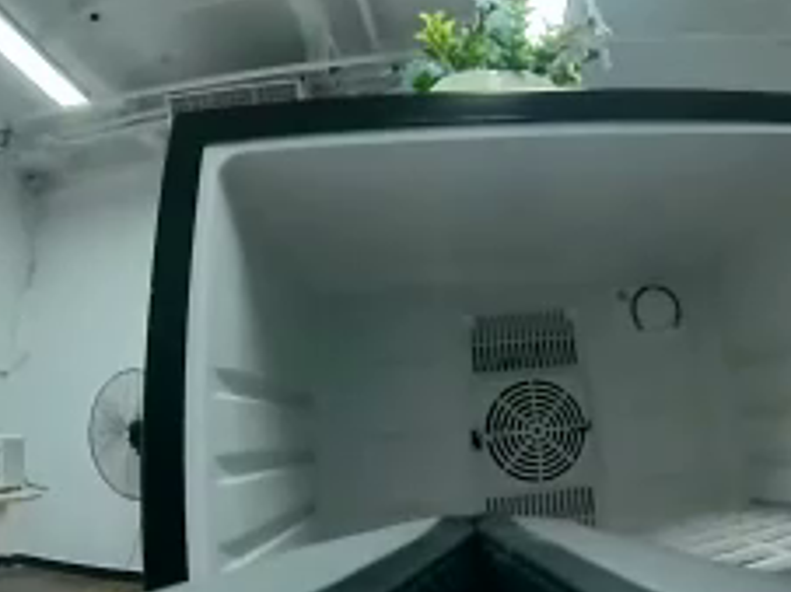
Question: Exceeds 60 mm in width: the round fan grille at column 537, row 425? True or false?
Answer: true

